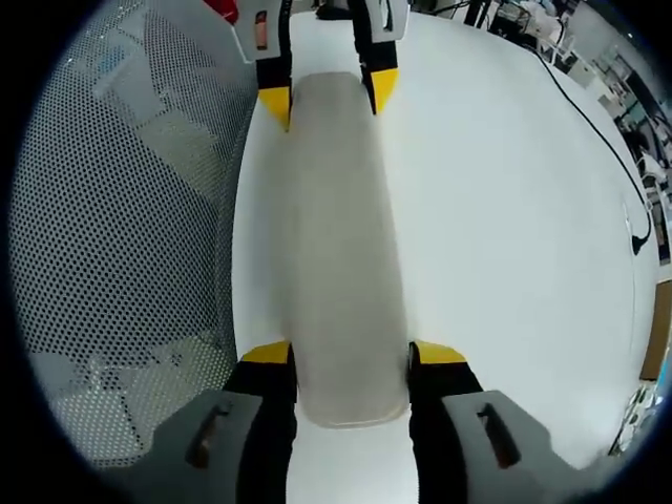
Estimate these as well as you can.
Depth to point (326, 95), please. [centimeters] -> 12.6 centimeters
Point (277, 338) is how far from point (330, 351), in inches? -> 1.9 inches
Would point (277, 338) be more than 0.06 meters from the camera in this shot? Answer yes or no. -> Yes
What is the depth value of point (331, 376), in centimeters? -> 8.9 centimeters
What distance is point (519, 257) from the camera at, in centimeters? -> 13.3 centimeters
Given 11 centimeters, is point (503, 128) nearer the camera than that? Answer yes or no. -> No
